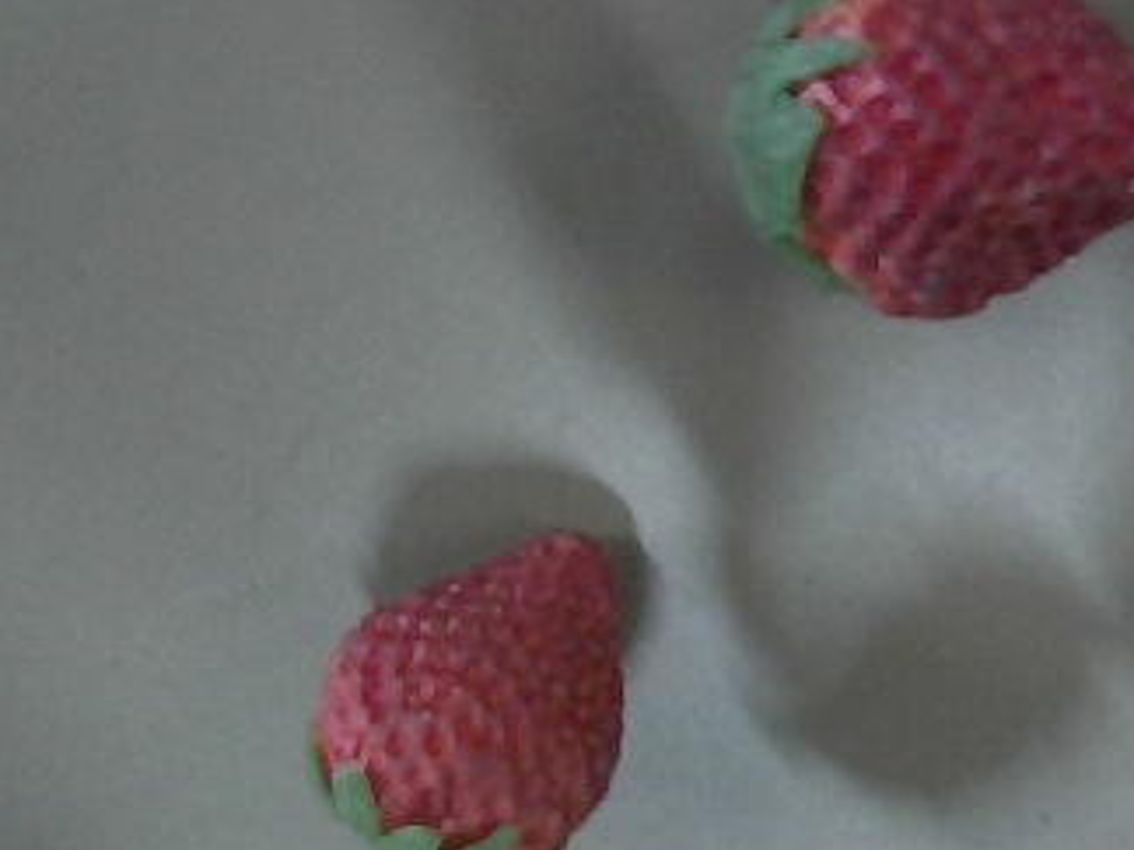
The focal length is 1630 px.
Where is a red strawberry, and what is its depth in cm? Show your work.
Location: (939, 124)
Edges: (759, 231), (1104, 24)
Size in the image = sqrt((1104 - 759)^2 + (231 - 24)^2) = 402 px
Physical size ≈ 3.3 cm
Distance = focal length * physical size / size in the image = 1630 * 3.3 / 402 = 13.4 cm
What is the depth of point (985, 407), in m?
0.167
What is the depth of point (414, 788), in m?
0.157
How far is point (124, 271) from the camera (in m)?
0.169
